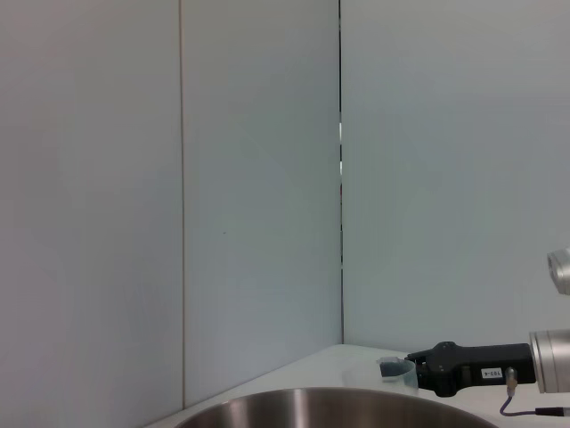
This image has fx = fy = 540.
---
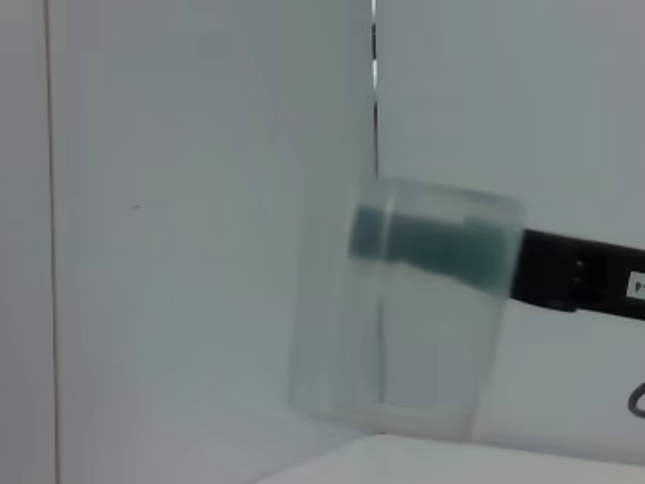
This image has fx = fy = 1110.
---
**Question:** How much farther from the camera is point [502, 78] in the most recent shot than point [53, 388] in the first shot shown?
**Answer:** 15.9 inches

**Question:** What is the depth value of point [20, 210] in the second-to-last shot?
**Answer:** 19.0 inches

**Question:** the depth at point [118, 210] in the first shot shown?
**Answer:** 22.4 inches

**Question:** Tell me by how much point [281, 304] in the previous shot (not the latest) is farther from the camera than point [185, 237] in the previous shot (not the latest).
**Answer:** 6.6 inches

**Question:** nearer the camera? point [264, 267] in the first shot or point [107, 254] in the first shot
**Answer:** point [107, 254] in the first shot

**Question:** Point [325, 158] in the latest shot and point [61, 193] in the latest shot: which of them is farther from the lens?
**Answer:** point [325, 158] in the latest shot

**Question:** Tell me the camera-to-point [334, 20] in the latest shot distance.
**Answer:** 35.9 inches

